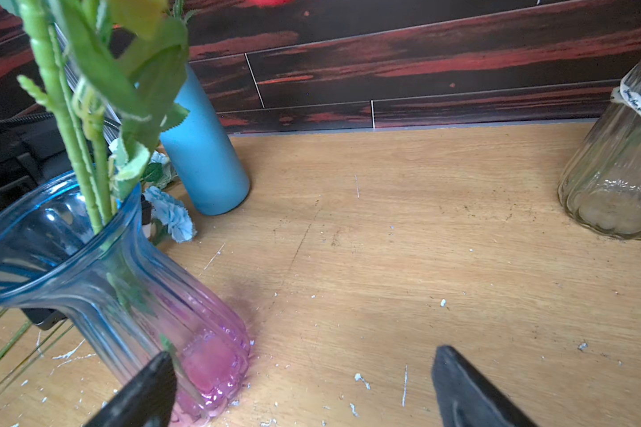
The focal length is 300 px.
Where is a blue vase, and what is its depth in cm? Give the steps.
Location: (200, 149)
Endpoints: (170, 157), (224, 129)
Span in pixels = sqrt((224 - 170)^2 + (157 - 129)^2) = 61 px
Physical span: about 8.7 cm
Distance = focal length * physical span / span in pixels = 300 * 8.7 / 61 = 42.8 cm
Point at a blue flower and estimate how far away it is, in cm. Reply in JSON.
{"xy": [167, 209], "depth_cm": 38.4}
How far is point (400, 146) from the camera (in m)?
0.500
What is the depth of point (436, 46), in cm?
45.7
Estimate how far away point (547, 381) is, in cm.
24.4
